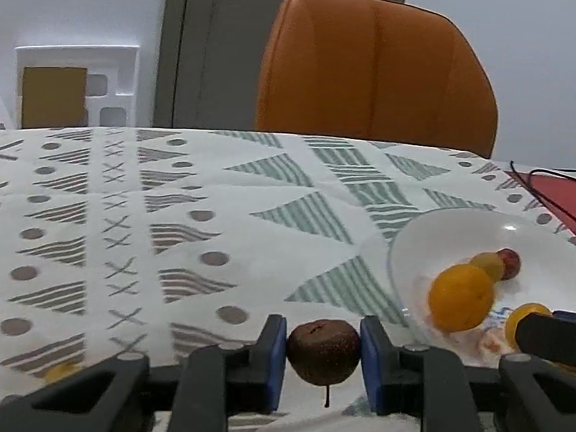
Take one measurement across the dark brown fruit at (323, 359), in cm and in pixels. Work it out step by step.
Physical size: about 2.0 cm
Endpoints: (323, 319), (323, 385)
Apparent size = 385 - 319 = 66 px
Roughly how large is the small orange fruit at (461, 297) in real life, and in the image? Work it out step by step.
Physical size: about 4.1 cm
Endpoints: (454, 265), (468, 329)
Apparent size = sqrt((468 - 454)^2 + (329 - 265)^2) = 66 px
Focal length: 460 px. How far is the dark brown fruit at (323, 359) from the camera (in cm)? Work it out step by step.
Depth = focal length * physical size / apparent size = 460 * 2.0 / 66 = 13.9 cm
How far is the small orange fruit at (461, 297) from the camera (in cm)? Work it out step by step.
Depth = focal length * physical size / apparent size = 460 * 4.1 / 66 = 28.6 cm
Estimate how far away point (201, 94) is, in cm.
163.5
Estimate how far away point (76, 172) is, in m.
0.354
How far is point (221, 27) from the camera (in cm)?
152.6
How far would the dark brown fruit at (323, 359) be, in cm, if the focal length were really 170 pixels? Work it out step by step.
Depth = focal length * physical size / apparent size = 170 * 2.0 / 66 = 5.2 cm
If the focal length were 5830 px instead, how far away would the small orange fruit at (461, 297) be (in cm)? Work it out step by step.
Depth = focal length * physical size / apparent size = 5830 * 4.1 / 66 = 362.2 cm
